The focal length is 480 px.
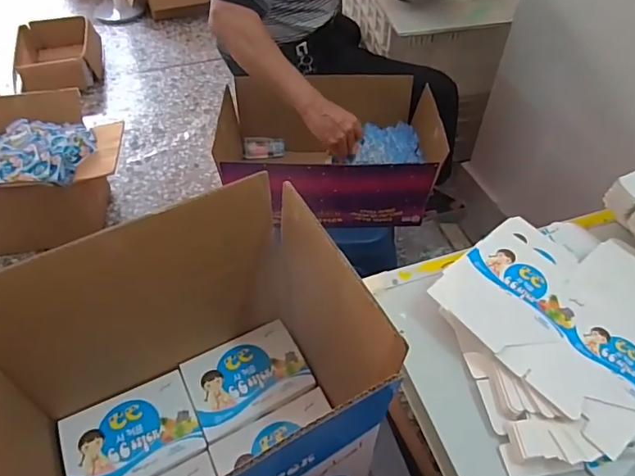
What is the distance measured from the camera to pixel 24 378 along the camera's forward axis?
0.48m

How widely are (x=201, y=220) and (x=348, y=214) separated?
572mm

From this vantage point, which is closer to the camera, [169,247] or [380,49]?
[169,247]

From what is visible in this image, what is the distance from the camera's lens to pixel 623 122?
1001 millimetres

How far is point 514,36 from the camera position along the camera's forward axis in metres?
1.22

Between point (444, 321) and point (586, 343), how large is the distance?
0.15 m

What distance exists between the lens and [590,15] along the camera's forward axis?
100.3 centimetres

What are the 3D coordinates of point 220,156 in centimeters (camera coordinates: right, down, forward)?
(-18.7, -15.9, 89.9)

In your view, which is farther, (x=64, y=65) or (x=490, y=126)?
(x=64, y=65)

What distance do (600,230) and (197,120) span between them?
1624 millimetres

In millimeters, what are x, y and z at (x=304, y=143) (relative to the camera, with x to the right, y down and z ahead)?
(-35, -243, 1184)

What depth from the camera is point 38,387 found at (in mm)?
505

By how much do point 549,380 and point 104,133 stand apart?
139.4cm

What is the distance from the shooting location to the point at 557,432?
51.1cm

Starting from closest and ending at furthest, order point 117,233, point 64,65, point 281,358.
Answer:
1. point 117,233
2. point 281,358
3. point 64,65

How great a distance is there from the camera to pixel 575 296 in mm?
595

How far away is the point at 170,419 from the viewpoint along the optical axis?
57.2 cm

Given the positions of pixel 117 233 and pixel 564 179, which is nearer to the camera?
pixel 117 233

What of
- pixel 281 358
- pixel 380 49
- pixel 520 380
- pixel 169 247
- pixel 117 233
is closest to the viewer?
pixel 117 233

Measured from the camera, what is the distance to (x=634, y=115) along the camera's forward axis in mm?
969

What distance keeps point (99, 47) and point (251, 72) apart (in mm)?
1723

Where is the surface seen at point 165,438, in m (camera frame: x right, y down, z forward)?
(-0.172, 0.223, 0.558)

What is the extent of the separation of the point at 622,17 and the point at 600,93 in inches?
6.39
